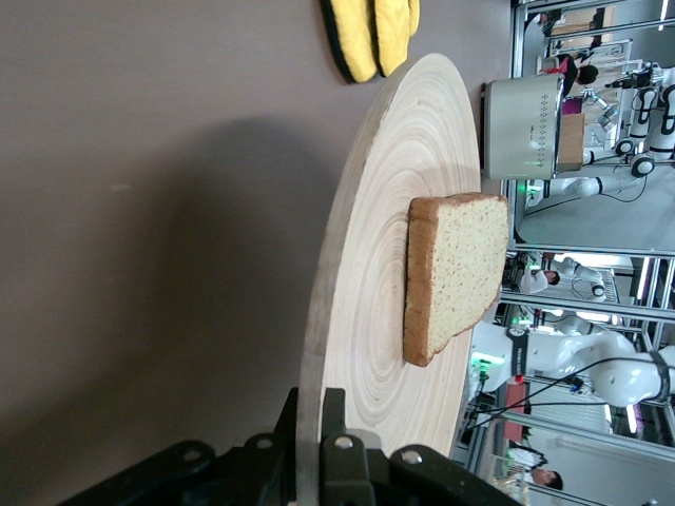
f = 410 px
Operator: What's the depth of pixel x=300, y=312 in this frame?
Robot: ~13 in
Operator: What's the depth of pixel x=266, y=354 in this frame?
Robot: ~12 in
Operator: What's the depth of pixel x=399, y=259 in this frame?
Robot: ~10 in
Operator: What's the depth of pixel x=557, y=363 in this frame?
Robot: ~39 in
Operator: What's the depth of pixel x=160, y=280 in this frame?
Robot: ~8 in
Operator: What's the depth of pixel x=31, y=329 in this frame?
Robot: ~6 in
